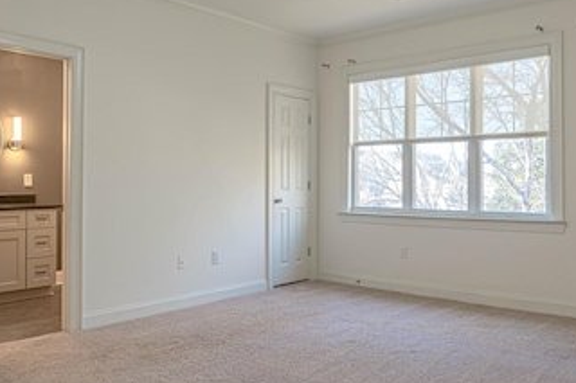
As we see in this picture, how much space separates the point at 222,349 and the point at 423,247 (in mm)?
2732

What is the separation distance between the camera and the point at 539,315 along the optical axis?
5.01m

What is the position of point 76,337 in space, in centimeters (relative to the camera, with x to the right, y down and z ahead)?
(-158, 108, 409)

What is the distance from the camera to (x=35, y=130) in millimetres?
6009

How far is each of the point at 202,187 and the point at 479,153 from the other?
2.70m

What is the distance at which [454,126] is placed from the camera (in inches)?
223

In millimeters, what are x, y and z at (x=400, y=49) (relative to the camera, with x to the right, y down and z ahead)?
(1173, -1506, 5964)

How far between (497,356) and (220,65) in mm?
3522

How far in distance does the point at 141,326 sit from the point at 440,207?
3183 mm

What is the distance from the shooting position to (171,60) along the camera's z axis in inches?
196

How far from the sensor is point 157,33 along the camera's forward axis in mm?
4866

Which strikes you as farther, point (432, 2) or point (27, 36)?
point (432, 2)

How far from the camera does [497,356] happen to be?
382 centimetres

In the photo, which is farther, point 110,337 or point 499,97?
point 499,97

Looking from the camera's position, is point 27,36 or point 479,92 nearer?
point 27,36

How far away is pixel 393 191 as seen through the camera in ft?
20.2

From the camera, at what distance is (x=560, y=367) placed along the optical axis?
362 cm

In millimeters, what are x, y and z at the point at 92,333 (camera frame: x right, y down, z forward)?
(-1496, 1082, 4190)

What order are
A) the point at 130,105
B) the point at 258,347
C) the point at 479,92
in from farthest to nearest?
the point at 479,92 > the point at 130,105 > the point at 258,347

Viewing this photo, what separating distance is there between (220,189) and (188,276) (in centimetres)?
90

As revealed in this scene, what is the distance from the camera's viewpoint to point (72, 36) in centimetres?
423

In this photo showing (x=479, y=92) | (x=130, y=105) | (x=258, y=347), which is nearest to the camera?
(x=258, y=347)

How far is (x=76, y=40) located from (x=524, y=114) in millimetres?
3986
